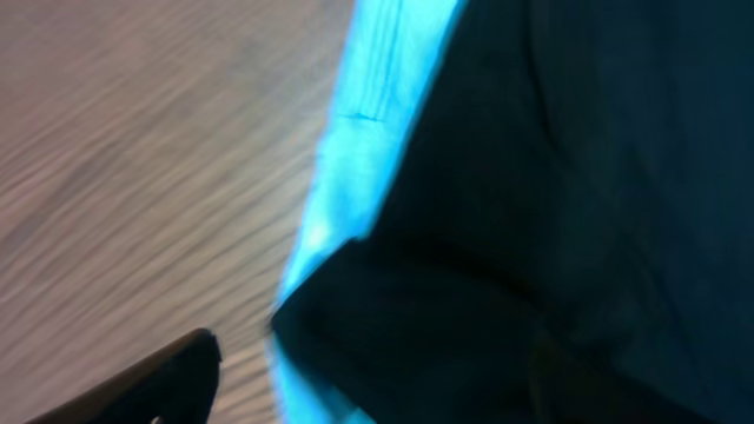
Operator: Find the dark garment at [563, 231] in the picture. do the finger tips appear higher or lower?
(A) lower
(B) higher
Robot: A
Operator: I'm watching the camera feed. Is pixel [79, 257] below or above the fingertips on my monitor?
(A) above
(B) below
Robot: A
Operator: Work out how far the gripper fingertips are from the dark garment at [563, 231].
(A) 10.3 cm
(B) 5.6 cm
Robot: A
